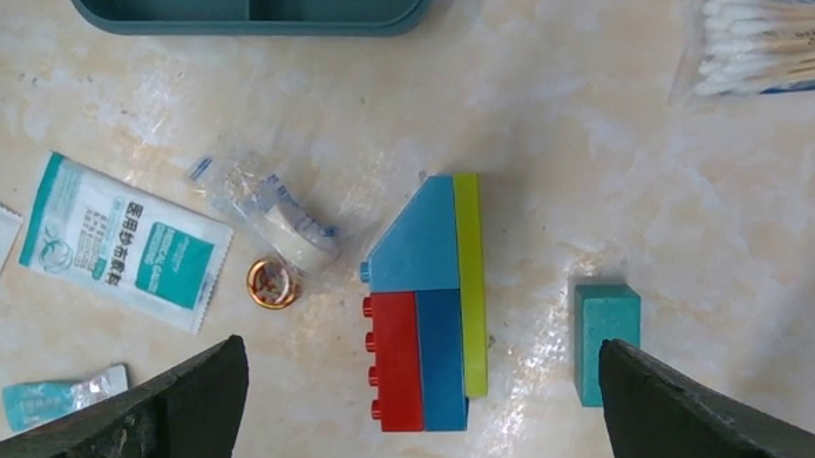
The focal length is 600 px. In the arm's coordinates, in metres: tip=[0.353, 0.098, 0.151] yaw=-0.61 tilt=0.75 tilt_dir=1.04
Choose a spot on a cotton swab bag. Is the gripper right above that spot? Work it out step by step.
Cotton swab bag: at (804, 39)
Where the gripper would land: (443, 288)
Offset right in the picture ~ 0.151 m
Offset up in the picture ~ 0.107 m
Picture right, in the arm's axes = (cos(yaw), sin(yaw)) = (cos(-0.61), sin(-0.61)) = (0.820, -0.573)
Picture up, in the arm's axes = (-sin(yaw), cos(yaw)) = (0.573, 0.820)
Move = offset right * picture right + offset up * picture up = 0.151 * (0.820, -0.573) + 0.107 * (0.573, 0.820) = (0.185, 0.001) m
New position = tip + move = (0.353, 0.098) + (0.185, 0.001) = (0.538, 0.099) m
Length of the move = sqrt(0.185**2 + 0.001**2) = 0.185 m
Lined up (within 0.02 m)? 0.185 >= 0.02, so no
